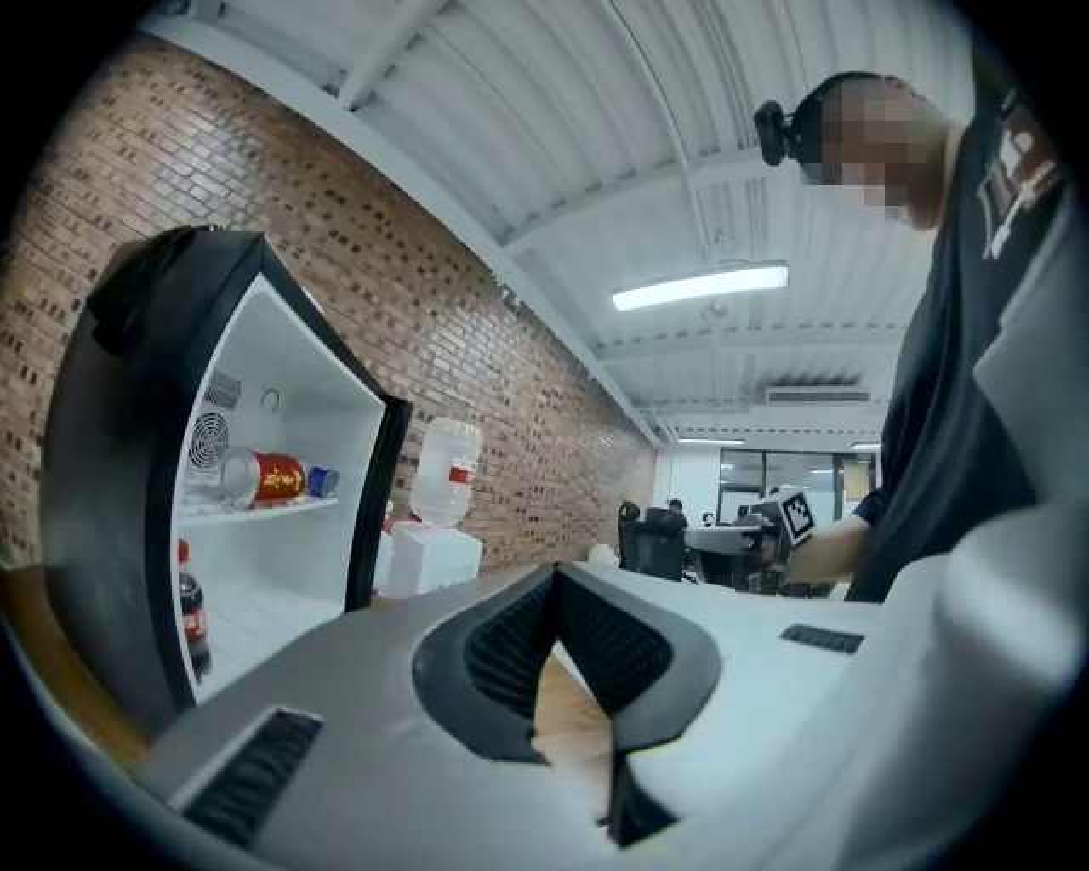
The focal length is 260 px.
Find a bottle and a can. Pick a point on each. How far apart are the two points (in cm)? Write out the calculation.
Bottle: at (444, 478), depth ~ 97.0 cm
Can: at (324, 482), depth ~ 35.6 cm
Offset across the image ~ 10.4 cm
Depth offset = 97.0 - 35.6 = 61.4 cm
Total distance = sqrt(offset across the image**2 + depth offset**2) = sqrt(10.4**2 + 61.4**2) = 62.3 cm
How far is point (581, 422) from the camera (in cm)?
272.2
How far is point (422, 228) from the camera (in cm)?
118.5
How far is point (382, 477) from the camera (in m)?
0.46
